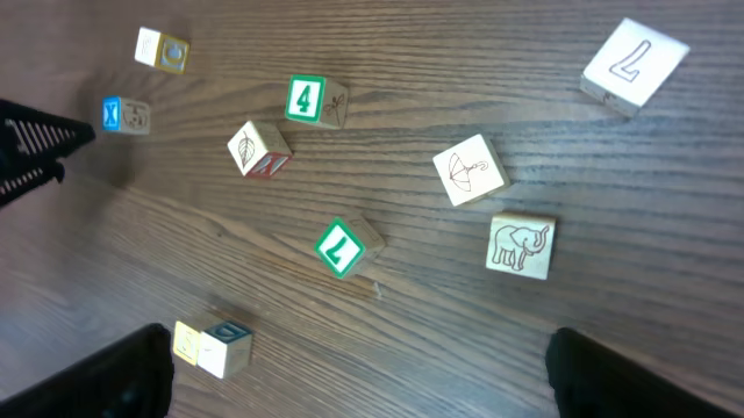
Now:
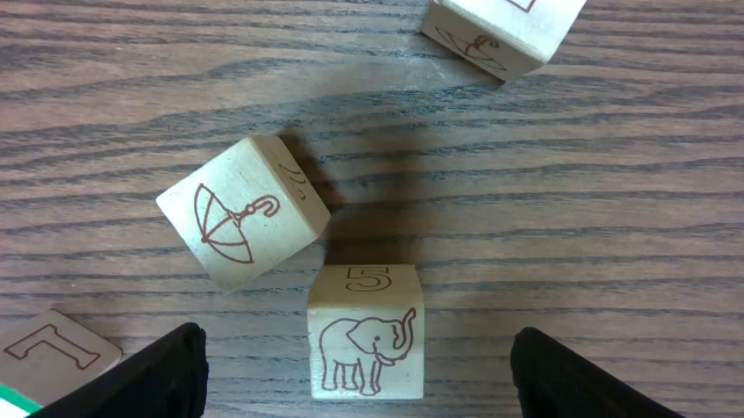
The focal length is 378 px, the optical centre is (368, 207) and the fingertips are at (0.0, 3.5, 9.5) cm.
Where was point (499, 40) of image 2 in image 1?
[615, 95]
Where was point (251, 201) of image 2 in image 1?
[475, 162]
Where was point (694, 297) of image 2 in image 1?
out of view
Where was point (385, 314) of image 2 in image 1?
[532, 226]
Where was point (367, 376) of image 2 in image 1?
[517, 259]
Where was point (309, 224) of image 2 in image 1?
[501, 177]
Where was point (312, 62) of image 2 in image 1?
[514, 103]
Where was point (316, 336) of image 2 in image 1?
[494, 233]
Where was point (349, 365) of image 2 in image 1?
[508, 251]
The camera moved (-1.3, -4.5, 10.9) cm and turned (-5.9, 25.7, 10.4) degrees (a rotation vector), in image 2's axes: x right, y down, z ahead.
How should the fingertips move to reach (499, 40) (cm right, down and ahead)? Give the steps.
Match in image 1: (615, 95)
Lens distortion: small
With the camera's turn undone = (615, 95) rotated by (5.9, -25.7, -10.4) degrees = (399, 47)
Disparity in x = 399 - 499 = -100 px
Pixels from centre = 399 - 368 = 31 px
Depth = (focal length · move right - pixels from centre · move ahead) / disparity = (378 · (-1.3) - 31 · 10.9) / (-100) = (-491.4 - 337.9) / (-100) = -829.3 / (-100) = 8.3 cm
Right of the camera = (x - centre x) · depth / focal length = (499 - 368) · 8.3 / 378 = 2.9 cm
Down from the camera = (y - centre y) · depth / focal length = (40 - 207) · 8.3 / 378 = -3.7 cm
From the fingertips = (right, down, depth) - fingertips = (2.9, -3.7, 8.3) - (0.0, 3.5, 9.5) = (2.9, -7.2, -1.2) cm
Between the fingers? no
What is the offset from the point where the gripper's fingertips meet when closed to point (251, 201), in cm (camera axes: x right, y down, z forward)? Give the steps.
Match in image 1: (475, 162)
Lens distortion: small
With the camera's turn undone = (475, 162) rotated by (5.9, -25.7, -10.4) degrees = (290, 120)
Disparity in y = 120 - 201 = -81 px
Pixels from centre = 120 - 207 = -87 px
Depth = (focal length · move down - pixels from centre · move ahead) / disparity = (378 · (-4.5) - (-87) · 10.9) / (-81) = (-1701 - (-948.3)) / (-81) = -752.7 / (-81) = 9.3 cm
Right of the camera = (x - centre x) · depth / focal length = (251 - 368) · 9.3 / 378 = -2.9 cm
Down from the camera = (y - centre y) · depth / focal length = (201 - 207) · 9.3 / 378 = -0.1 cm
From the fingertips = (right, down, depth) - fingertips = (-2.9, -0.1, 9.3) - (0.0, 3.5, 9.5) = (-2.9, -3.6, -0.2) cm
Between the fingers? no
